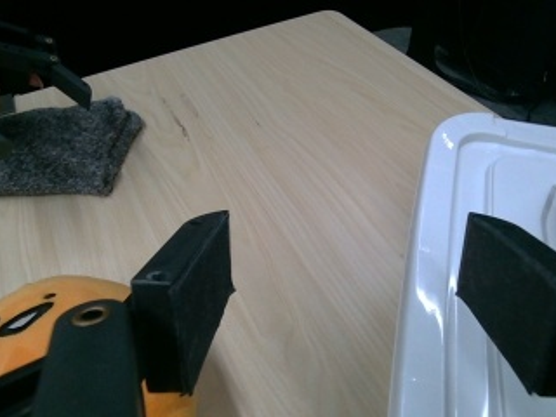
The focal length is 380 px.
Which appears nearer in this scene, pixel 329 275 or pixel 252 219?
pixel 329 275

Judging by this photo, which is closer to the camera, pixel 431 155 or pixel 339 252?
pixel 431 155

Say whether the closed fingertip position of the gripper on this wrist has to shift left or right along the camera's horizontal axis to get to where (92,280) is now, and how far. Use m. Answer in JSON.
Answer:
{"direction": "left", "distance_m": 0.131}

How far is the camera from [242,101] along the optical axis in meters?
0.489

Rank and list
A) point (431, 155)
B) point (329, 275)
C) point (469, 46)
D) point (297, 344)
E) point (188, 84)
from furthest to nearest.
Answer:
point (469, 46) → point (188, 84) → point (329, 275) → point (297, 344) → point (431, 155)

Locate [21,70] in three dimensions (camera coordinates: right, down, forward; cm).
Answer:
(-22.5, -12.2, 35.0)

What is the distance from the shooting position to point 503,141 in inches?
8.61

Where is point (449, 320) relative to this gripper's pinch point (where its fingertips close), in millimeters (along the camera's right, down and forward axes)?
(53, 40, 41)

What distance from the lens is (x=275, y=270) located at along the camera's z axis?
1.070 ft

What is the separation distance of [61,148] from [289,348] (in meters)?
0.301

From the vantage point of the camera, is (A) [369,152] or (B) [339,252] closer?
(B) [339,252]

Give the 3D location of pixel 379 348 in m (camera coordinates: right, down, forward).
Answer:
(0.076, 0.104, 0.275)

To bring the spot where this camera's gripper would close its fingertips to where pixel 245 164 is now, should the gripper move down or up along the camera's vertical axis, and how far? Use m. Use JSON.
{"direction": "up", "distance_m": 0.055}

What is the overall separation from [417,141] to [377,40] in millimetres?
243

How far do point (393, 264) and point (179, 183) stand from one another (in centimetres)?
23.0

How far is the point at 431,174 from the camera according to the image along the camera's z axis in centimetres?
20.1

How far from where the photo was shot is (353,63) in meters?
0.534

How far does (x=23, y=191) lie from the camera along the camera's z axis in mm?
397

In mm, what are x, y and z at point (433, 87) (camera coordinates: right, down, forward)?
(207, -161, 485)

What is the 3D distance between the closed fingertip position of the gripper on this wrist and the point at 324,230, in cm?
24.0

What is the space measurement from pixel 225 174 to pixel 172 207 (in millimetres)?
64

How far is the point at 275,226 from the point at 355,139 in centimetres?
15.0

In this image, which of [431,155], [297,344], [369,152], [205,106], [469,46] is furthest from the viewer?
[469,46]

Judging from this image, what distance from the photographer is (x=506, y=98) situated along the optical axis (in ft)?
5.011

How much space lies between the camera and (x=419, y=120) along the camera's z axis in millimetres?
443

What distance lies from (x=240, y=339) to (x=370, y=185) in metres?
0.197

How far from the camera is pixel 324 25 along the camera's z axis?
619 mm
